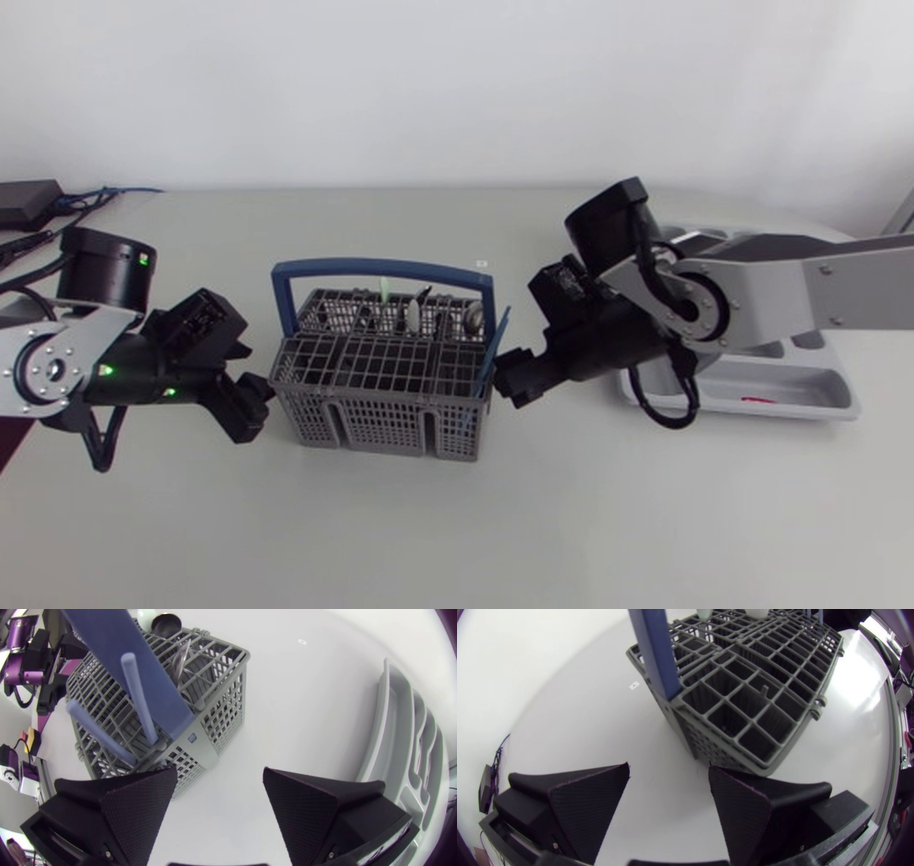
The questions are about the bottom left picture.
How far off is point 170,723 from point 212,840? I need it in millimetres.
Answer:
My estimate is 154 mm.
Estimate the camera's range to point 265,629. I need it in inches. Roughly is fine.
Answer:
It's about 12 in away.
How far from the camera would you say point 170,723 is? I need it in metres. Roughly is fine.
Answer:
0.10 m or so.
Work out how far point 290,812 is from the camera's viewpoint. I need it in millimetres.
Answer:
Around 71 mm.
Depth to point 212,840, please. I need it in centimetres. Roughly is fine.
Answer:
16 cm or so.
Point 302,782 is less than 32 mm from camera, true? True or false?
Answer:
False
